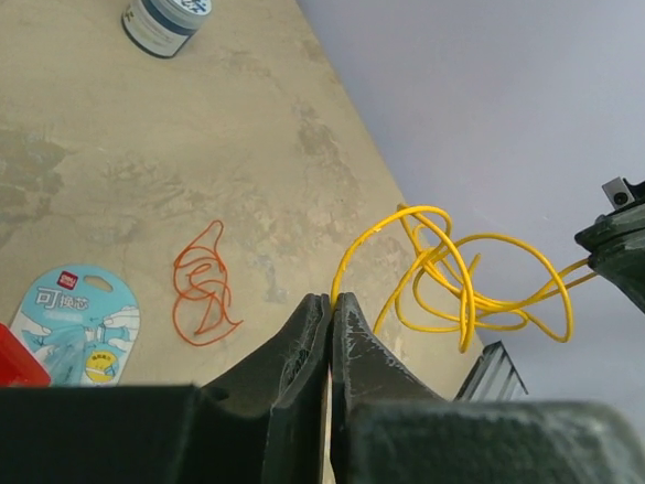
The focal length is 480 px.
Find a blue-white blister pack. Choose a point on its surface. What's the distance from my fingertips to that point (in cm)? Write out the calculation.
Where the fingertips would meet: pixel (332, 304), depth ≈ 14.8 cm
Blue-white blister pack: pixel (76, 321), depth ≈ 33.5 cm
Forward = object depth − fingertip depth = 33.5 − 14.8 = 18.7 cm
Right of the fingertips ≈ -19.3 cm
Down from the fingertips ≈ 4.4 cm
Distance = √(forward² + right² + down²) = √(18.7² + (-19.3)² + 4.4²) = 27.2 cm
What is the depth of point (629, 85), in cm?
61.4
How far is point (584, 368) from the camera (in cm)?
73.9
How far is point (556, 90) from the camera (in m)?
0.66
